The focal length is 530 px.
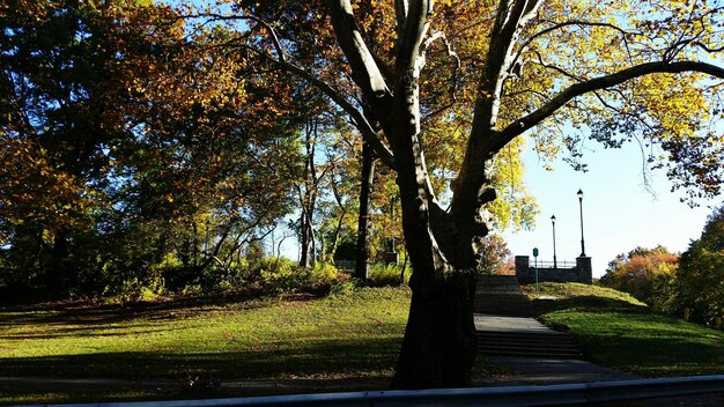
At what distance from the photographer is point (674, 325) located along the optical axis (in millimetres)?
23203

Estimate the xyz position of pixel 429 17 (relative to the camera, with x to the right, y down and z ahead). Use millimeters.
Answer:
(1412, -3875, 11125)

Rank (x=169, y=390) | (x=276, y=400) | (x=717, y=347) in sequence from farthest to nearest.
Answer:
(x=717, y=347)
(x=169, y=390)
(x=276, y=400)

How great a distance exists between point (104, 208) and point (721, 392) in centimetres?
2793

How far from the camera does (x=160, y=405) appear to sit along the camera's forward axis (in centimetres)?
339

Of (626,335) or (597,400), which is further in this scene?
(626,335)

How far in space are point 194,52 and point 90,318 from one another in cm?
1799

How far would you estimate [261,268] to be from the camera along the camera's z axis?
31.6 m

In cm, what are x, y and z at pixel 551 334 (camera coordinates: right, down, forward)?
(714, 495, 2011)

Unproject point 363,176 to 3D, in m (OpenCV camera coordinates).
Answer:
(0.09, -1.47, 28.89)

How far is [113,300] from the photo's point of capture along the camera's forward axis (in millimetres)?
28531

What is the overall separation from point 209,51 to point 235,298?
16925 millimetres

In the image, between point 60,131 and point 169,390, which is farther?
point 60,131

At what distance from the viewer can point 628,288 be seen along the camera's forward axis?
50062mm

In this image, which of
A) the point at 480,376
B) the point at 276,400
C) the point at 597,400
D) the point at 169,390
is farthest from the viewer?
the point at 480,376

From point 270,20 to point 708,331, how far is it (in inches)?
874

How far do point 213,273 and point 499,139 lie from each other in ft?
81.0

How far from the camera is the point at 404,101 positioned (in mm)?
8477

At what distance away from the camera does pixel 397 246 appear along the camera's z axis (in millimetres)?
52688

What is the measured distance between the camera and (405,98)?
8469 millimetres

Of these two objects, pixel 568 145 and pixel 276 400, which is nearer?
pixel 276 400

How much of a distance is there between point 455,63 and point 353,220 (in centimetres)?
3394

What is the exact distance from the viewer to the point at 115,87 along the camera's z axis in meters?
11.7
